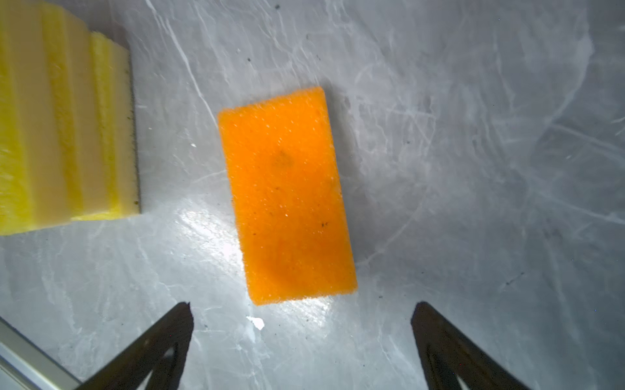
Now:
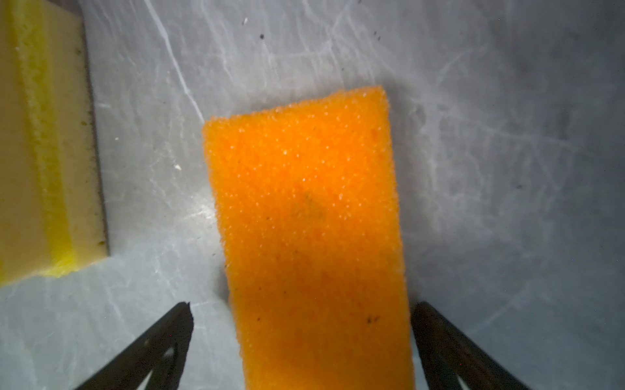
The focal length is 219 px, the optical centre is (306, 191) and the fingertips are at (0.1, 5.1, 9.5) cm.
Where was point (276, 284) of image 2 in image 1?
[265, 209]
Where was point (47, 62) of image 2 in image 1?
[110, 78]
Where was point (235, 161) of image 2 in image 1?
[238, 133]
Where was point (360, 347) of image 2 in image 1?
[318, 244]
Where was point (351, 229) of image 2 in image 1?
[308, 169]
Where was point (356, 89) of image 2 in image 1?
[307, 88]
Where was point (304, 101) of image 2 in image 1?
[277, 96]
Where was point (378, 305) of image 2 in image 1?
[327, 214]
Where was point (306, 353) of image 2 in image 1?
[286, 253]
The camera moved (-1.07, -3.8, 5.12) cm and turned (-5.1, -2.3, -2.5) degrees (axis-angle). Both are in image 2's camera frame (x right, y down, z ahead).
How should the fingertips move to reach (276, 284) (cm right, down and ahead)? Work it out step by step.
Match in image 1: (265, 209)
Lens distortion: small
Without the rotation = (265, 209) rotated by (5.1, 2.3, 2.5) degrees = (274, 188)
Parallax in y = 188 - 284 = -96 px
Pixels from centre = 188 - 191 = -3 px
Depth = (focal length * move down - pixels from centre * move ahead) / parallax = (219 * (-3.8) - (-3) * 5.12) / (-96) = (-832.2 - (-15.36)) / (-96) = -816.84 / (-96) = 8.5 cm
Right of the camera ≈ -1.2 cm
Down from the camera ≈ 3.4 cm
From the fingertips = (right, down, depth) - fingertips = (-1.2, 3.4, 8.5) - (0.1, 5.1, 9.5) = (-1.3, -1.7, -1.0) cm
Would closing now pinch that exact spot? no
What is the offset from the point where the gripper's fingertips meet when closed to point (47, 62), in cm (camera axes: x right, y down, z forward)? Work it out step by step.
Match in image 1: (110, 78)
Lens distortion: small
Without the rotation = (110, 78) rotated by (5.1, 2.3, 2.5) degrees = (121, 48)
Parallax in x = 121 - 47 = 74 px
Pixels from centre = 121 - 306 = -185 px
Depth = (focal length * move right - pixels from centre * move ahead) / parallax = (219 * (-1.07) - (-185) * 5.12) / 74 = (-234.33 - (-947.2)) / 74 = 712.87 / 74 = 9.6 cm
Right of the camera ≈ -11.4 cm
Down from the camera ≈ -5.3 cm
From the fingertips = (right, down, depth) - fingertips = (-11.4, -5.3, 9.6) - (0.1, 5.1, 9.5) = (-11.5, -10.4, 0.1) cm
Would closing now pinch that exact spot? no
